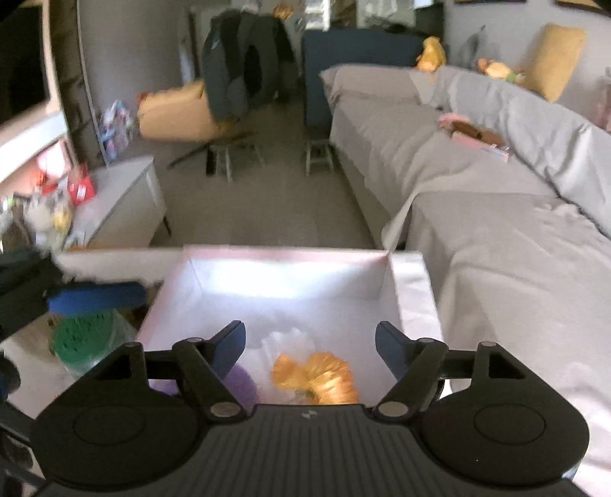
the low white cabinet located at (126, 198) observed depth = 2.6 ft
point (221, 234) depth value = 4.1 ft
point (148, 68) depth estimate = 9.5 ft
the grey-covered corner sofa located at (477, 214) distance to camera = 1.8 ft
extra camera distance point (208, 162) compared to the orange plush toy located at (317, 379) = 5.2 ft
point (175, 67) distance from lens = 12.6 ft
